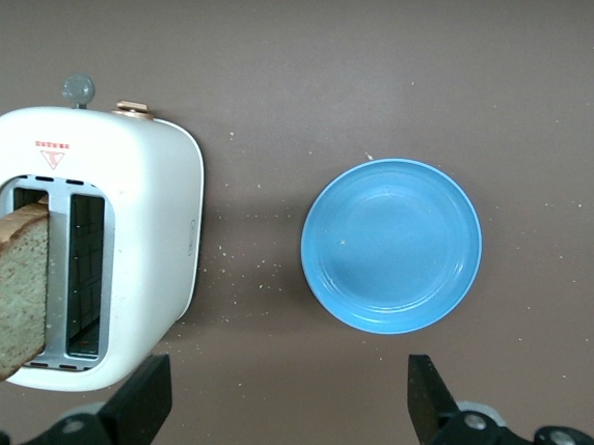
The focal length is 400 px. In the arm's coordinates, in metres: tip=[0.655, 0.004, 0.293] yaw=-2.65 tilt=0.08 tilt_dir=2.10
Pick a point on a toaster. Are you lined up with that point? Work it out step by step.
Toaster: pixel (119, 172)
Where the gripper would land: (305, 225)
Offset right in the image ≈ -0.129 m
Offset up in the image ≈ 0.070 m
Image right, in the arm's axes = (cos(yaw), sin(yaw)) = (cos(-2.65), sin(-2.65)) = (-0.882, -0.472)
Image up, in the arm's axes = (-sin(yaw), cos(yaw)) = (0.472, -0.882)
Move = offset right · image right + offset up · image up = -0.129 · (-0.882, -0.472) + 0.070 · (0.472, -0.882) = (0.147, -0.001) m
Target = tip + move = (0.655, 0.004) + (0.147, -0.001) = (0.802, 0.003) m
Distance to move = √(0.147² + (-0.001)²) = 0.147 m
Lined up (within 0.02 m)? 0.147 ≥ 0.02, so no
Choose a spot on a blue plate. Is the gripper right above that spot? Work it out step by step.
Blue plate: pixel (392, 238)
Where the gripper would land: (305, 225)
Offset right in the image ≈ 0.097 m
Offset up in the image ≈ -0.022 m
Image right, in the arm's axes = (cos(yaw), sin(yaw)) = (cos(-2.65), sin(-2.65)) = (-0.882, -0.472)
Image up, in the arm's axes = (-sin(yaw), cos(yaw)) = (0.472, -0.882)
Move = offset right · image right + offset up · image up = 0.097 · (-0.882, -0.472) + (-0.022) · (0.472, -0.882) = (-0.096, -0.026) m
Target = tip + move = (0.655, 0.004) + (-0.096, -0.026) = (0.559, -0.022) m
Distance to move = √((-0.096)² + (-0.026)²) = 0.099 m
Lined up (within 0.02 m)? 0.099 ≥ 0.02, so no
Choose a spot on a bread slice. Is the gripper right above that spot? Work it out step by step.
Bread slice: pixel (14, 243)
Where the gripper would land: (305, 225)
Offset right in the image ≈ -0.186 m
Offset up in the image ≈ 0.028 m (measured parallel to the ground, though from here the point appears below the landing spot)
Image right, in the arm's axes = (cos(yaw), sin(yaw)) = (cos(-2.65), sin(-2.65)) = (-0.882, -0.472)
Image up, in the arm's axes = (-sin(yaw), cos(yaw)) = (0.472, -0.882)
Move = offset right · image right + offset up · image up = -0.186 · (-0.882, -0.472) + 0.028 · (0.472, -0.882) = (0.177, 0.063) m
Target = tip + move = (0.655, 0.004) + (0.177, 0.063) = (0.832, 0.067) m
Distance to move = √(0.177² + 0.063²) = 0.188 m
Lined up (within 0.02 m)? 0.188 ≥ 0.02, so no
